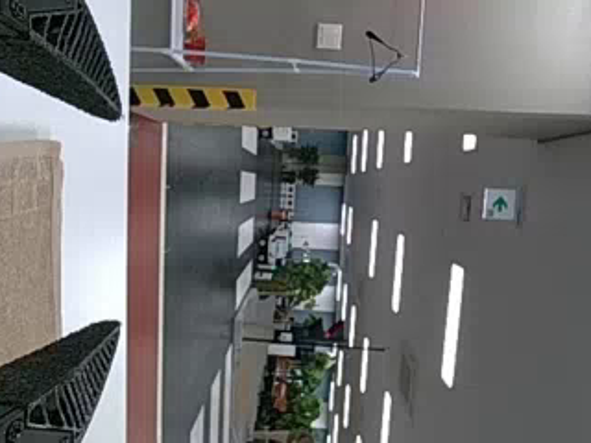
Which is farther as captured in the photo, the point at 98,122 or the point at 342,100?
the point at 342,100

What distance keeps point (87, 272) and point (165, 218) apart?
2882mm

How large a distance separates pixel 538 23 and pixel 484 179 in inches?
74.30

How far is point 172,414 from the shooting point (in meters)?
3.690

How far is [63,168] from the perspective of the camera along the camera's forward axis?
452mm

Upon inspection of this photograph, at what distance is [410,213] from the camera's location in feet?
20.237

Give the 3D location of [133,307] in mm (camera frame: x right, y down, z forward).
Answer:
(-1134, 602, 2753)

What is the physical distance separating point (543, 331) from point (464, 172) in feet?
6.242

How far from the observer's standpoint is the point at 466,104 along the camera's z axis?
203.9 cm

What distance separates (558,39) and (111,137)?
2.245 metres

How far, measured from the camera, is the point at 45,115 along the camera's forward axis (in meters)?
0.414

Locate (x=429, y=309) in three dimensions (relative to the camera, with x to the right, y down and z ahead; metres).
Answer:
(1.656, 1.090, 5.031)

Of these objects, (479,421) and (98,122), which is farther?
(479,421)

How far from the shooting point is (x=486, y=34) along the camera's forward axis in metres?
1.995

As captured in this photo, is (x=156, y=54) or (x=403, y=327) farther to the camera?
(x=403, y=327)

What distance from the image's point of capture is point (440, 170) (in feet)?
16.170

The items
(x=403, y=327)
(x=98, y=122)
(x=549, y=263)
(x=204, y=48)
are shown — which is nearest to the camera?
(x=98, y=122)

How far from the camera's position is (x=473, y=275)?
382.3 centimetres

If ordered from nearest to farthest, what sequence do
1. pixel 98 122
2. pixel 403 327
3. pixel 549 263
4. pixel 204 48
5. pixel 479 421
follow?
pixel 98 122
pixel 204 48
pixel 549 263
pixel 479 421
pixel 403 327

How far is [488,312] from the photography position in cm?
348.3

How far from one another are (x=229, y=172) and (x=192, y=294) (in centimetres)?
224.5

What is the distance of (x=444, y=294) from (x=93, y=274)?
4.545 m

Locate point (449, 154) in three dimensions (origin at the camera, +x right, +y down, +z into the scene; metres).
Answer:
(1.753, -0.770, 4.621)
